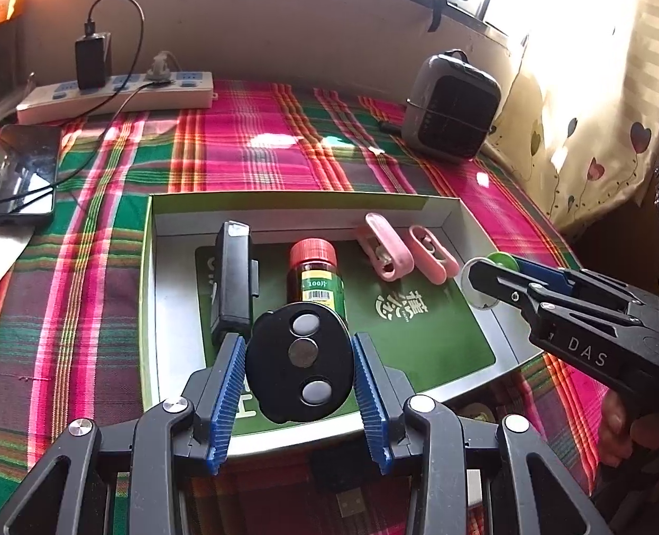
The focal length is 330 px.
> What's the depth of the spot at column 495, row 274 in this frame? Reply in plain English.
The range from the camera to the spot at column 495, row 274 is 17.6 centimetres.
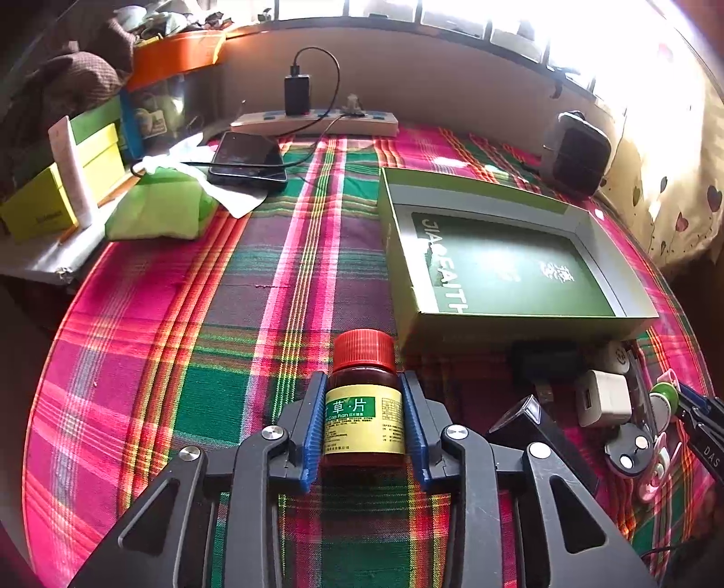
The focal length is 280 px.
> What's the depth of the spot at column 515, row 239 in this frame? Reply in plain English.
The range from the camera to the spot at column 515, row 239 is 21.7 centimetres.
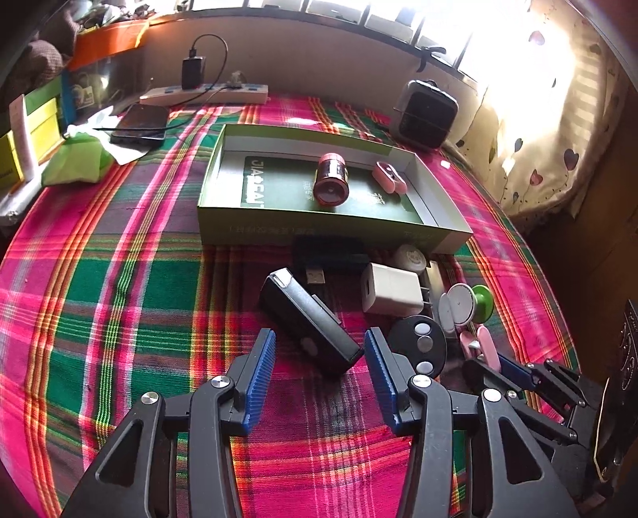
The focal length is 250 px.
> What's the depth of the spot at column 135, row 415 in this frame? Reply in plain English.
The range from the camera to the spot at column 135, row 415 is 5.1 centimetres.
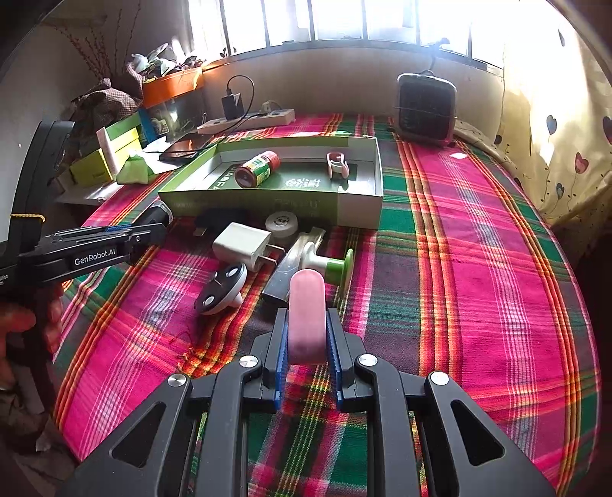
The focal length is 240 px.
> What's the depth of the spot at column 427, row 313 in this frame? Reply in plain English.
The range from the camera to the spot at column 427, row 313 is 14.1 centimetres.
